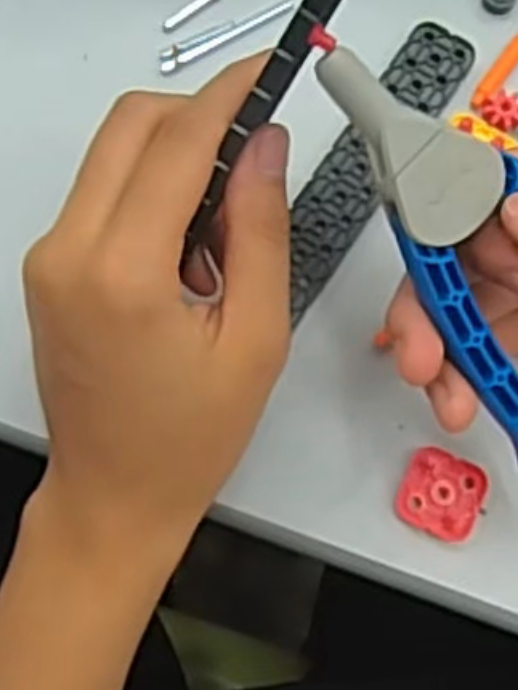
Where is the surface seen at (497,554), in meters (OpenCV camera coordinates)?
(0.075, 0.064, 0.338)

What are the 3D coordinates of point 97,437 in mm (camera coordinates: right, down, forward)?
(-45, 25, 297)

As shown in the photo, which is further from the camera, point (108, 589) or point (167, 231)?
point (108, 589)

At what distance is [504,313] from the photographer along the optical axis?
331 millimetres

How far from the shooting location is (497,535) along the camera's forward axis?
0.340 meters

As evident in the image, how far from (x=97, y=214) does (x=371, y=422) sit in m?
0.125

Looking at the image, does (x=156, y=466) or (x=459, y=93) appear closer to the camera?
(x=156, y=466)

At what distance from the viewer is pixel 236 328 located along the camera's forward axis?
28.8 centimetres

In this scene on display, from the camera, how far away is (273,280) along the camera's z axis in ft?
0.955

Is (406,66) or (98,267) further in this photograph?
(406,66)

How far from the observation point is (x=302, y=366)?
1.167 ft

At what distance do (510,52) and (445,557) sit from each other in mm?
178

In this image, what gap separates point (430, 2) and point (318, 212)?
93 millimetres

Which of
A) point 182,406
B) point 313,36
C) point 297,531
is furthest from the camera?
point 297,531

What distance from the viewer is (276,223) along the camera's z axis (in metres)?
0.289

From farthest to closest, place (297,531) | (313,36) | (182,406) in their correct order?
(297,531)
(182,406)
(313,36)

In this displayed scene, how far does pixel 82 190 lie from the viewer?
0.925ft

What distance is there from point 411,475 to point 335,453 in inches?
0.99

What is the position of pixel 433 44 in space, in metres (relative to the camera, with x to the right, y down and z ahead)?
(0.064, -0.109, 0.371)

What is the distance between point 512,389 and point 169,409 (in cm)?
9.3

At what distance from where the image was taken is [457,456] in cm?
34.5

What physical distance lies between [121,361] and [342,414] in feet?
0.331

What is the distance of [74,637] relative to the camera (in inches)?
12.26
